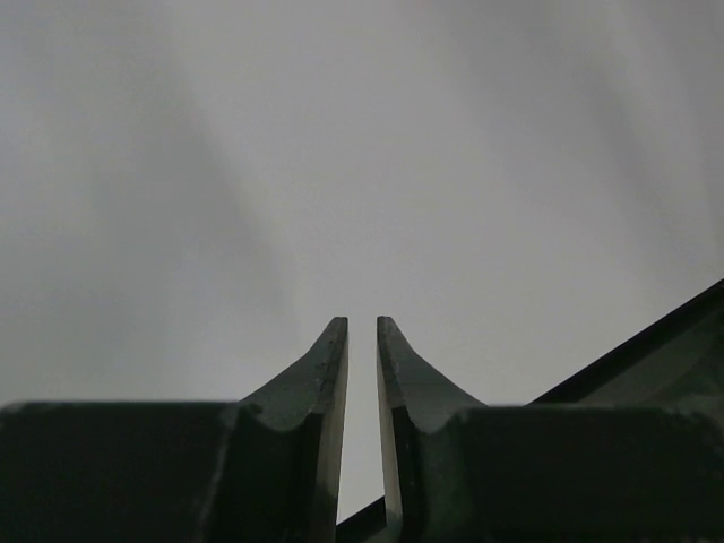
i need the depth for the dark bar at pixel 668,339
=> 38.9 cm.
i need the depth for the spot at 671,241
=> 38.1 cm.
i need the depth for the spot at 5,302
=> 23.0 cm.
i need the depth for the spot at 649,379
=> 38.1 cm.
